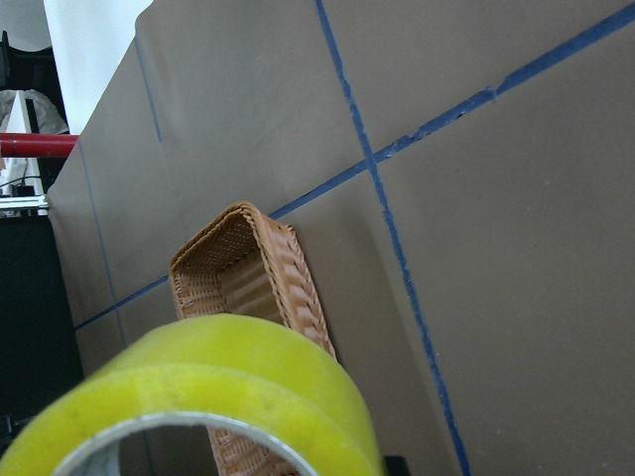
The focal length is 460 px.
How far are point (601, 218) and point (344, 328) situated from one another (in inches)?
10.43

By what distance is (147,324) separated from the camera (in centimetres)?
89.4

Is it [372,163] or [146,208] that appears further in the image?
[146,208]

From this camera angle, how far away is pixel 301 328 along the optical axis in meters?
0.45

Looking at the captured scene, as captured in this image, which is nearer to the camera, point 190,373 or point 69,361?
point 190,373

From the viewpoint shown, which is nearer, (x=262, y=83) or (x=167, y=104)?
(x=262, y=83)

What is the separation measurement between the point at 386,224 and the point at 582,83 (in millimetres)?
189

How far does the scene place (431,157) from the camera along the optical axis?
0.38 meters

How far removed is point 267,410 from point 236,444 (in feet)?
1.74

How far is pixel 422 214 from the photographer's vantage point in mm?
392

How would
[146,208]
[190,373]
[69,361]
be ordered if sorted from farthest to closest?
[69,361], [146,208], [190,373]

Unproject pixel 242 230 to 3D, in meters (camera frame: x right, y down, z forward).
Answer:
(-0.088, -0.007, 0.531)

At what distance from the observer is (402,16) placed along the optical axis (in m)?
0.38

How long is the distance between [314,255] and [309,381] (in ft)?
1.26

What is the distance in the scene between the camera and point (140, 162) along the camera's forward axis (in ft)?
2.70

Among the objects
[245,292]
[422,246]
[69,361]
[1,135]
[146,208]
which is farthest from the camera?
[69,361]

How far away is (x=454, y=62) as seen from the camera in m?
0.35

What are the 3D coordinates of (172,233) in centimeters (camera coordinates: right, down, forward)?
(-24.4, -0.5, 76.2)

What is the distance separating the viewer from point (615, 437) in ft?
0.98

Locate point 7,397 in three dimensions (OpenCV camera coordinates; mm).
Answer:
(-812, 419, 1190)

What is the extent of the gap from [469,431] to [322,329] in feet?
0.57

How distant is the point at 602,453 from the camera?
30.6 cm

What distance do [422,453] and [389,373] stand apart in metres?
0.08
